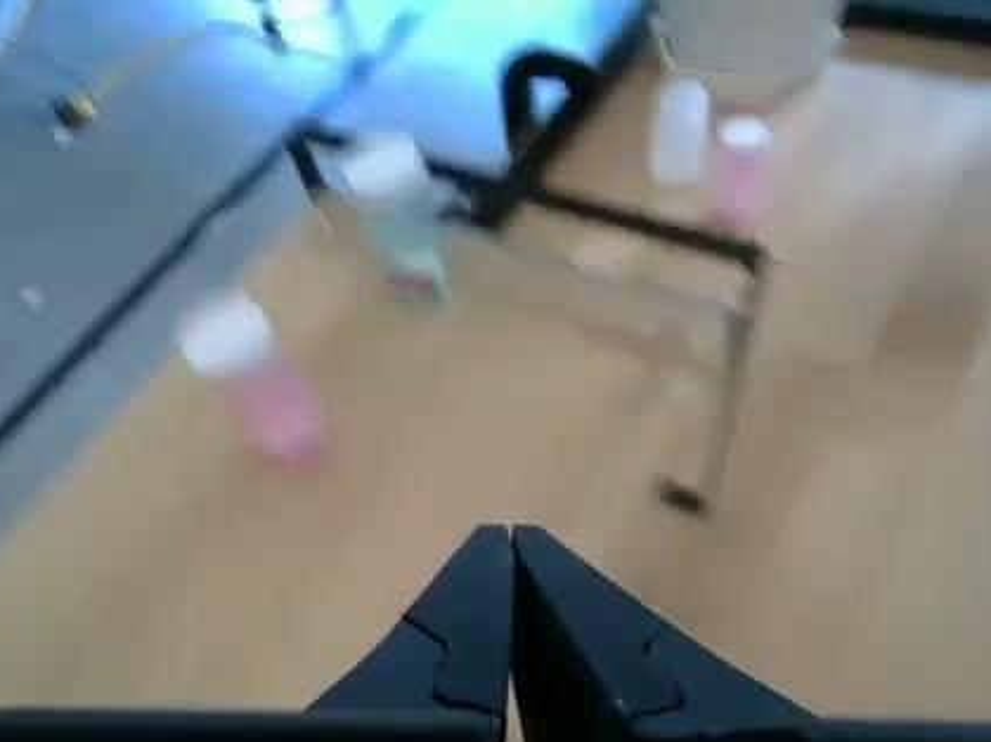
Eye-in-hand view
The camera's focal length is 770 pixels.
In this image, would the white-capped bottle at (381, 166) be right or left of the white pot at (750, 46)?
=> Left.
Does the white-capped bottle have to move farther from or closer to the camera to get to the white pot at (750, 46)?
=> Farther.
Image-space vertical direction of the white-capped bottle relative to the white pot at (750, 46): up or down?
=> Down.
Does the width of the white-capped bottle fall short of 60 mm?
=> Yes.
